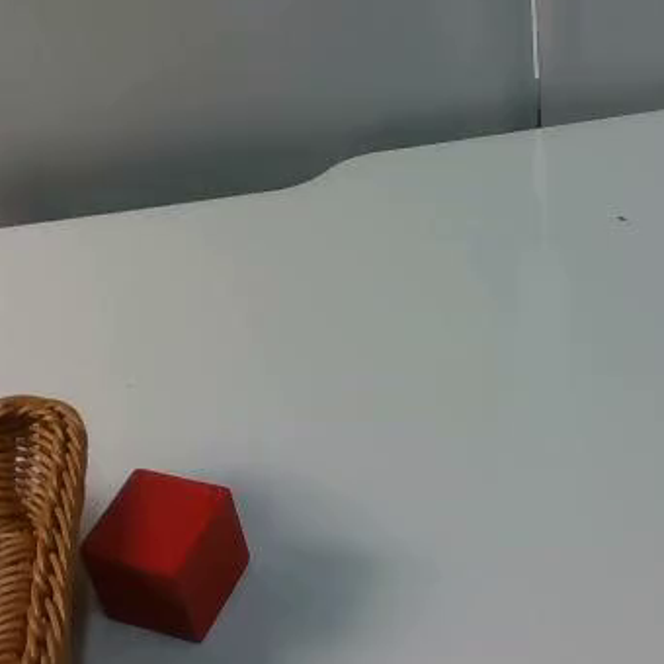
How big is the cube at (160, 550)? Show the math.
Actual span ≈ 7.3 cm
Edges: (89, 529), (243, 575)
Apparent span = √((243 - 89)² + (575 - 529)²) = 161 px
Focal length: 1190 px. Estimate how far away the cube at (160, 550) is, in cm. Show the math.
Depth = focal length · actual span / apparent span = 1190 · 7.3 / 161 = 54.0 cm
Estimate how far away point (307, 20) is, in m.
0.772
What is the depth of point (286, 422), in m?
0.612
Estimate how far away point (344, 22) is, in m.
0.773
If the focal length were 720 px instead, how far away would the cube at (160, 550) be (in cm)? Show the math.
Depth = focal length · actual span / apparent span = 720 · 7.3 / 161 = 32.6 cm
